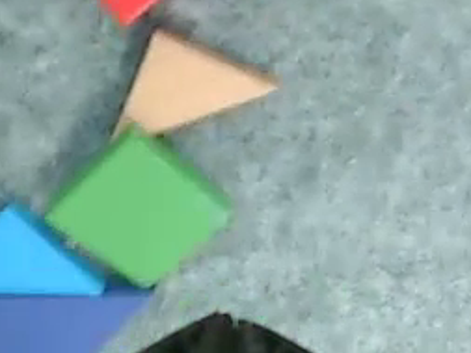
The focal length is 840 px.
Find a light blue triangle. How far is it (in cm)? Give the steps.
Location: (12, 262)
Opposite edges: (15, 203), (15, 296)
Apparent size = 296 - 203 = 93 px
Physical size ≈ 2.6 cm
Depth = focal length · physical size / apparent size = 840 · 2.6 / 93 = 23.5 cm
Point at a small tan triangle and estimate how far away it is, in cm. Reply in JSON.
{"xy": [188, 84], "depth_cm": 21.4}
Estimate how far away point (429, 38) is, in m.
0.220
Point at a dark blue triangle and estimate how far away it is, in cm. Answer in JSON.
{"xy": [34, 333], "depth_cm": 23.5}
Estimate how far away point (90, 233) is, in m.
0.223
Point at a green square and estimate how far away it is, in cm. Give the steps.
Location: (138, 203)
Opposite edges: (95, 260), (186, 160)
Apparent size = √((186 - 95)² + (260 - 160)²) = 135 px
Physical size ≈ 3.7 cm
Depth = focal length · physical size / apparent size = 840 · 3.7 / 135 = 23.0 cm
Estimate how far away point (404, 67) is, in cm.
22.3
